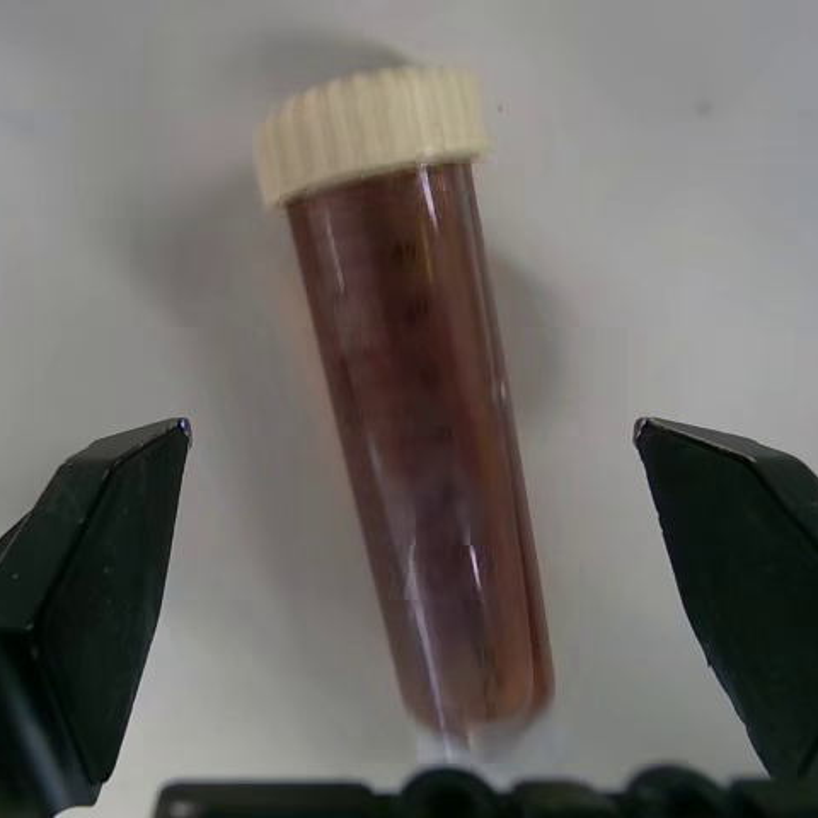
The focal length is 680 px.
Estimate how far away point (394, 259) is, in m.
0.098
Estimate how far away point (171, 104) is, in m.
0.110
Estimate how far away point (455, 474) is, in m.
0.105
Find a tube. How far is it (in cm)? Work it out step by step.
Pixel: (416, 443)
Edge pixels: (359, 74), (446, 740)
Size in the image = sqrt((446 - 359)^2 + (740 - 74)^2) = 672 px
True size ≈ 10.6 cm
Depth = focal length * true size / size in the image = 680 * 10.6 / 672 = 10.7 cm
